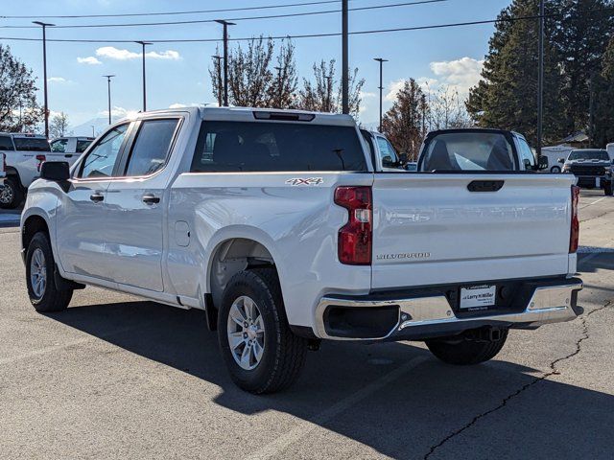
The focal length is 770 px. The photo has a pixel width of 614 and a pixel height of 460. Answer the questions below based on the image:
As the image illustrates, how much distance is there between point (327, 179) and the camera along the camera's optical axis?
14.8 ft

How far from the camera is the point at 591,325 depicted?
7367 millimetres

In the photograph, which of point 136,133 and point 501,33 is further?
point 501,33

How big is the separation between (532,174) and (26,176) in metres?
19.0

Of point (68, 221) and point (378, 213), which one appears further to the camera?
point (68, 221)

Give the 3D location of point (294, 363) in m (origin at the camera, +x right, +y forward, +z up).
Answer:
(-0.08, 4.98, -0.86)

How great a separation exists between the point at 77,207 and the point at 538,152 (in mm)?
24469

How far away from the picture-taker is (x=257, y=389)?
5070mm

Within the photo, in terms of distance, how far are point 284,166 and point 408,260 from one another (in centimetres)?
211

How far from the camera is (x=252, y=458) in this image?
406cm

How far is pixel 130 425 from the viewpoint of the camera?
4.56 metres

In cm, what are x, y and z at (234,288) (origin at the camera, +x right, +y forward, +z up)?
(-49, 520, -40)

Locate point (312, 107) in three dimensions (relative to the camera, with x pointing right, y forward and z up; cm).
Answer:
(33, 4816, 761)

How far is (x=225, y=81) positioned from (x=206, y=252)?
30.9 m

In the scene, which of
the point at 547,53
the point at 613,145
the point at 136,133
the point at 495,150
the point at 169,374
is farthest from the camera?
the point at 547,53

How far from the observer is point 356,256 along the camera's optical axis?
4406mm

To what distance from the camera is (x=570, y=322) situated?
7.47 meters

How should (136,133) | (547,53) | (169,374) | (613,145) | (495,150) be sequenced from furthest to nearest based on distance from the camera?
(547,53) → (613,145) → (495,150) → (136,133) → (169,374)

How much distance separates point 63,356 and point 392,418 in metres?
2.80

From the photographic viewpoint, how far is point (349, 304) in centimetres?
438

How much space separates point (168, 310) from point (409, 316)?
4.16m

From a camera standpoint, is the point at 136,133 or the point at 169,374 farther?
the point at 136,133

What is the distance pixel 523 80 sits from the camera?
220 feet
